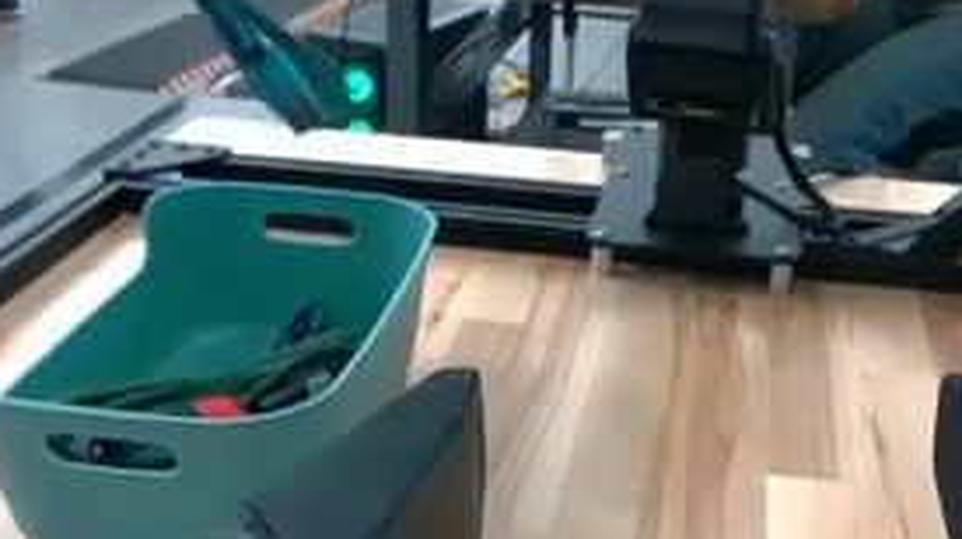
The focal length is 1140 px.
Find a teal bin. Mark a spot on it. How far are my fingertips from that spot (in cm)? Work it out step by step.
Where the fingertips would meet: pixel (742, 431), depth: about 11.0 cm
Teal bin: pixel (197, 372), depth: about 53.5 cm
Ahead = object depth - fingertip depth = 53.5 - 11.0 = 42.5 cm
Right of the fingertips: about -21.8 cm
Down from the fingertips: about 4.7 cm
Straight-line distance = sqrt(ahead^2 + right^2 + down^2) = sqrt(42.5^2 + (-21.8)^2 + 4.7^2) = 48.0 cm
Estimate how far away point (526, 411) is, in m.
0.531
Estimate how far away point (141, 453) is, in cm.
40.4
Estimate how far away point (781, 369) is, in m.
0.576
